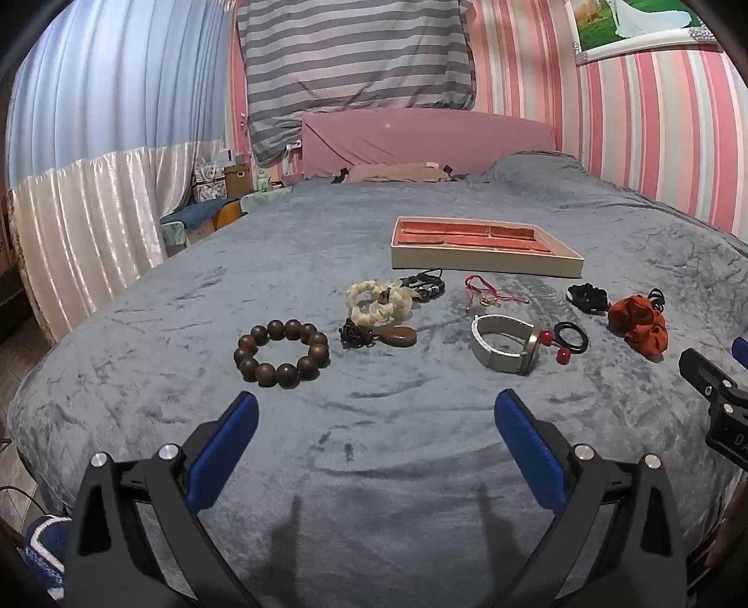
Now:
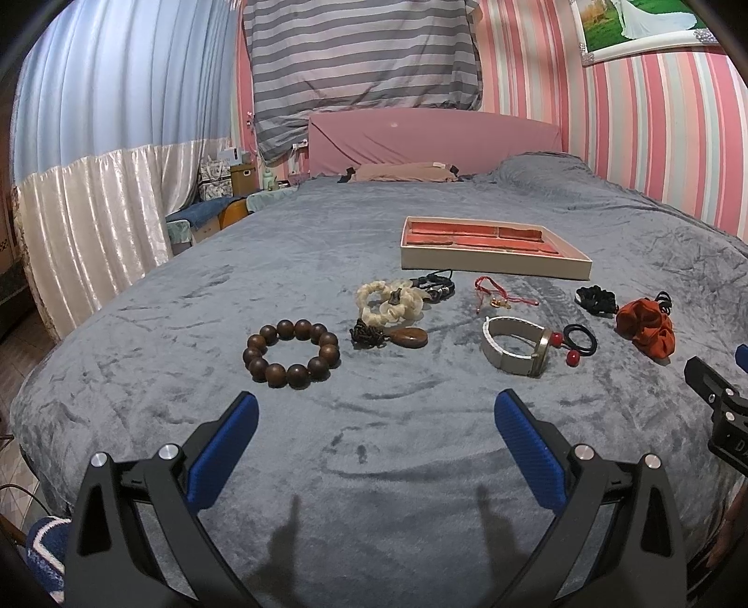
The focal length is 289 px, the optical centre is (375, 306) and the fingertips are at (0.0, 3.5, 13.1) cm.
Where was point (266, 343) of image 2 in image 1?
[256, 343]
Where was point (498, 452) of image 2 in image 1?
[485, 450]
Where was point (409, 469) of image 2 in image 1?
[395, 466]
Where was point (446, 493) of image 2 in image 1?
[432, 490]
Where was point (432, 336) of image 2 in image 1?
[421, 335]
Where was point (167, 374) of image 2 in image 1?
[160, 376]
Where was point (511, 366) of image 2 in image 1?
[500, 364]
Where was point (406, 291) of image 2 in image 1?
[396, 290]
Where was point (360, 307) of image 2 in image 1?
[350, 307]
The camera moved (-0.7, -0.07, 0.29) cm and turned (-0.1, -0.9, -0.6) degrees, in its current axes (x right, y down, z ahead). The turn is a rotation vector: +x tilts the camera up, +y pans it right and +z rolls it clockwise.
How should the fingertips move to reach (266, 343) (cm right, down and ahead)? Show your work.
In image 1: (256, 343)
Lens distortion: small
Corrected for the turn = (256, 343) rotated by (0.1, 0.9, 0.6) degrees = (261, 341)
Shift in x = 261 - 266 = -5 px, too small to triangulate
Estimated depth: about 28.6 cm
Right of the camera: about -11.4 cm
Down from the camera: about 3.8 cm
Offset = (right, down, depth) - fingertips = (-11.4, 3.8, 28.6) - (0.0, 3.5, 13.1) = (-11.4, 0.3, 15.5) cm
Between the fingers? no
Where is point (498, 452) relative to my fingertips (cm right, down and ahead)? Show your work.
In image 1: (485, 450)
Lens distortion: too large to triangulate
Estimated depth: about 15.8 cm
Right of the camera: about 8.0 cm
Down from the camera: about 9.5 cm
Offset = (right, down, depth) - fingertips = (8.0, 9.5, 15.8) - (0.0, 3.5, 13.1) = (8.0, 6.0, 2.7) cm
Between the fingers? no
